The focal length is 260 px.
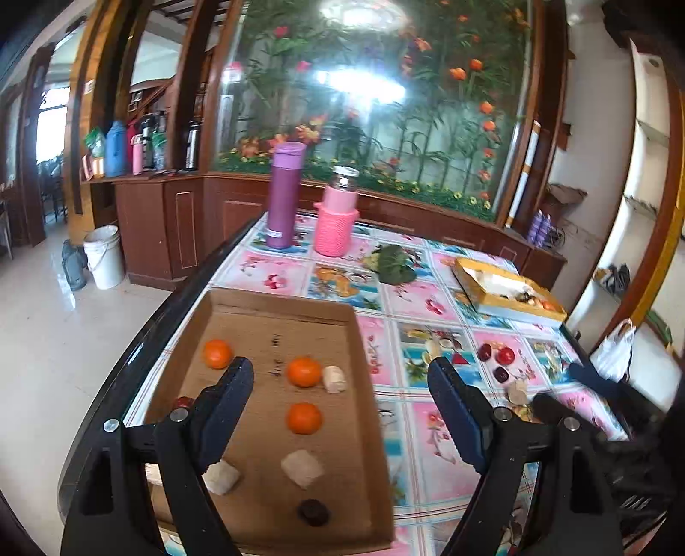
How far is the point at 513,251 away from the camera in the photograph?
4.566 feet

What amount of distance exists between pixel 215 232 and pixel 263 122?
2.279 ft

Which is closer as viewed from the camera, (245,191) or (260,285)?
(260,285)

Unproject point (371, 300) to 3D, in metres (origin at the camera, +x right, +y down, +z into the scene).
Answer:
(0.051, 0.021, 0.445)

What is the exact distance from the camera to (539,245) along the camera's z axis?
4.318 feet

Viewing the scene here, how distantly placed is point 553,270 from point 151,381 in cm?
203.8

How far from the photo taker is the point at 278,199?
0.493m

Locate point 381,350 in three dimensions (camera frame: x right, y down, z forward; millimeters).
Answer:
(55, 85, 350)

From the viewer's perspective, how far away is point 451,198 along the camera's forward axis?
1401 millimetres

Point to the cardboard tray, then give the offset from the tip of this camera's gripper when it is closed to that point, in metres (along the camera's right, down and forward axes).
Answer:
[343,449], offset (0.002, 0.119, 0.086)

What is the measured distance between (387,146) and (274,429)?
56.06 inches

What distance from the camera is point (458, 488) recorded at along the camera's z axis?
0.614 ft

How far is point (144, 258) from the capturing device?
1311 millimetres

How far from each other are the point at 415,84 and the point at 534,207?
1.067m

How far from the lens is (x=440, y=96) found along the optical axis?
1.080 m

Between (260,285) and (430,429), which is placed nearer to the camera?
(430,429)

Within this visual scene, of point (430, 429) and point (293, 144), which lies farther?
point (293, 144)

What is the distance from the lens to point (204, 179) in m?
1.235
